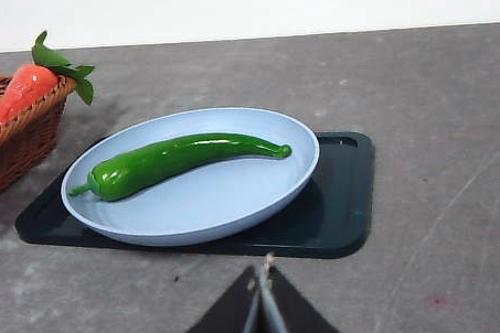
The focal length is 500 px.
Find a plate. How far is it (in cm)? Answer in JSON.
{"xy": [209, 203], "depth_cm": 37.6}
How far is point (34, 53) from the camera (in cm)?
48.6
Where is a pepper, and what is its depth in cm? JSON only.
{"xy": [130, 172], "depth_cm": 38.4}
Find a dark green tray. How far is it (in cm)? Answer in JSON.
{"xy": [326, 219], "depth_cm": 34.5}
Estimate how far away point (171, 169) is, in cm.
40.5
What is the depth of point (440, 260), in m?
0.30
